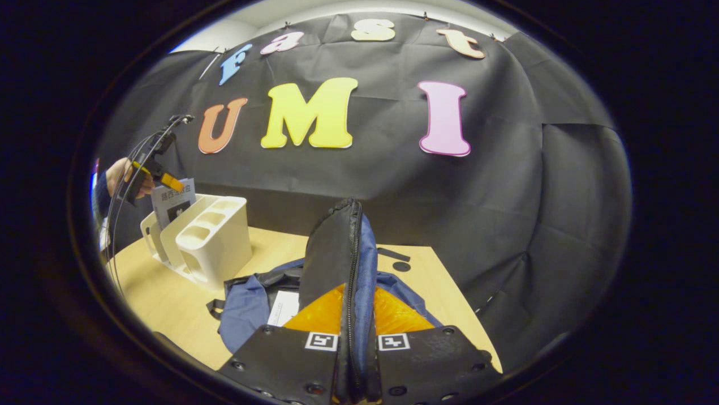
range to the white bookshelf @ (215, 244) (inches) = 11.6
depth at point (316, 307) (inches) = 3.7
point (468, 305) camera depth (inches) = 12.9
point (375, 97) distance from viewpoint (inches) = 20.7
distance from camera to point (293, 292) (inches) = 14.0
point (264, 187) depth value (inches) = 25.4
